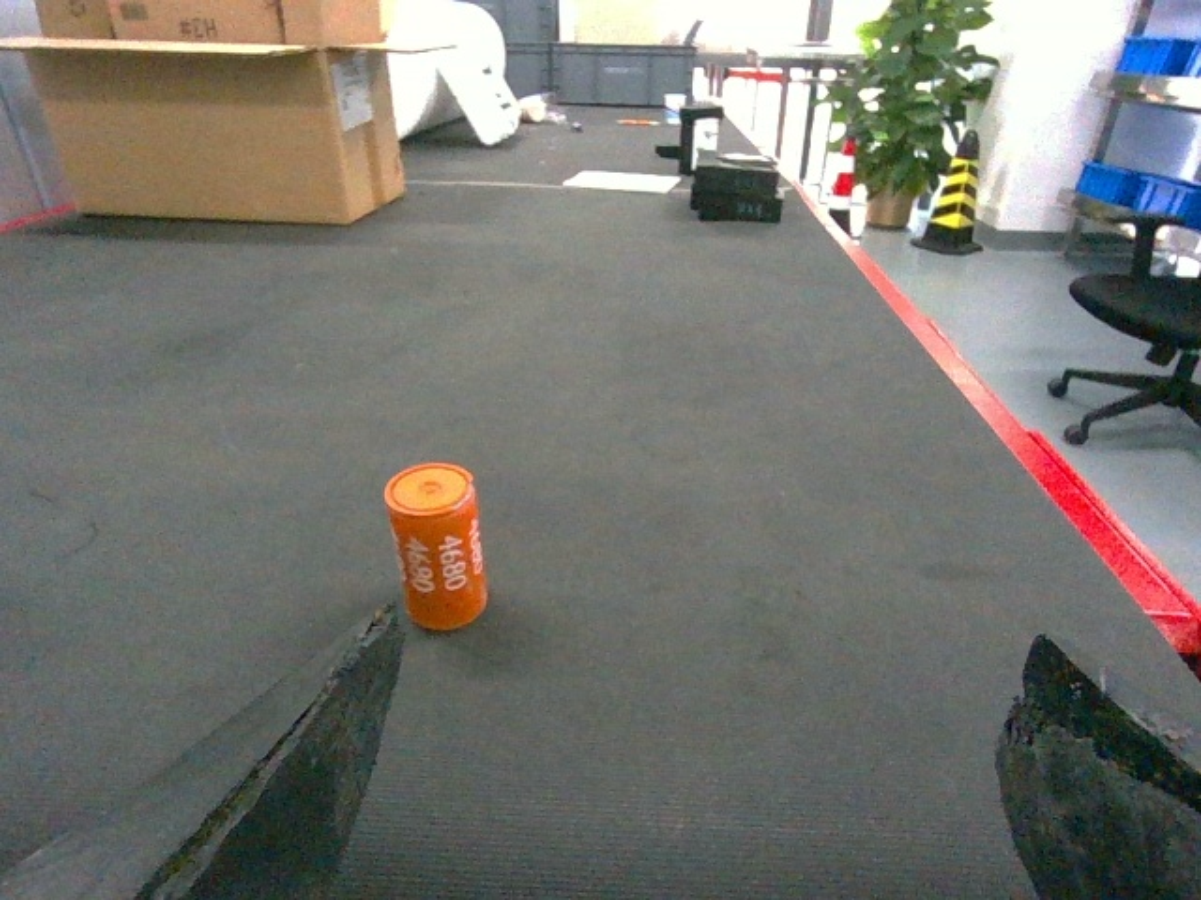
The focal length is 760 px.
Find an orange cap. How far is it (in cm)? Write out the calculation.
Pixel: (436, 546)
Endpoints: (424, 464), (457, 628)
Apparent size = √((457 − 424)² + (628 − 464)²) = 167 px
Physical size ≈ 9.1 cm
Distance from the camera = focal length × physical size / apparent size = 760 × 9.1 / 167 = 41.4 cm
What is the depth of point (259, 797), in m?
0.069
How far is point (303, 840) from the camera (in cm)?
7.6
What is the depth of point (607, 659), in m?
0.397
